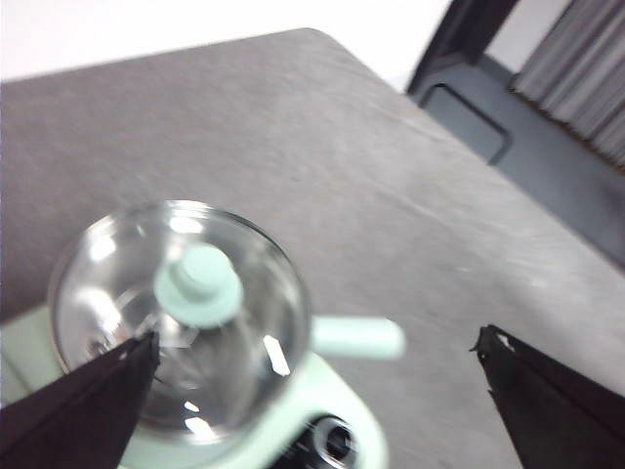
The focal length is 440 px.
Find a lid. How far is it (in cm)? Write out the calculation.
Position in the image: (183, 269)
Endpoints: (80, 238), (282, 385)
Size in pixels = sqrt((282 - 80)**2 + (385 - 238)**2) = 250 px
True size ~ 15.5 cm
Depth = focal length * true size / size in pixels = 440 * 15.5 / 250 = 27.3 cm
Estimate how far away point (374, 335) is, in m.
0.346
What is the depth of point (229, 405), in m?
0.254
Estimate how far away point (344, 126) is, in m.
0.711
